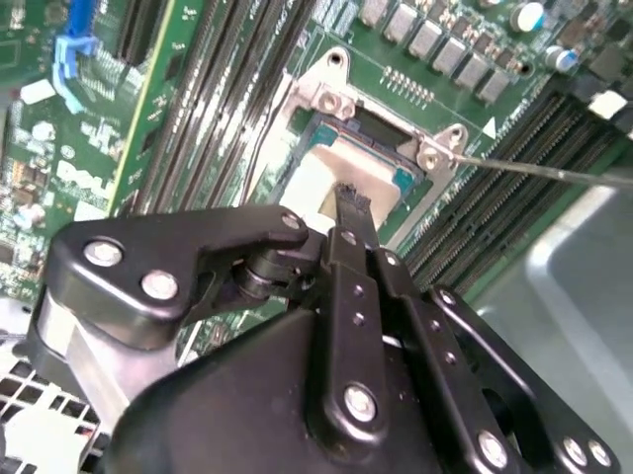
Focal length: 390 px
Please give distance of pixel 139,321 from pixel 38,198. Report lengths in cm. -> approx 15.5 cm
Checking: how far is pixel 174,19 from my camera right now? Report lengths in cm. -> 11.4 cm.
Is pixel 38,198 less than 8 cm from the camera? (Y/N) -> N.
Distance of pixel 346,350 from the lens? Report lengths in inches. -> Roughly 2.8 in.
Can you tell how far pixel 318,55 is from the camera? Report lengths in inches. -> 5.6 in, roughly.
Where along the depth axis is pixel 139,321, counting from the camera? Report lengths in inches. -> 2.6 in or so.
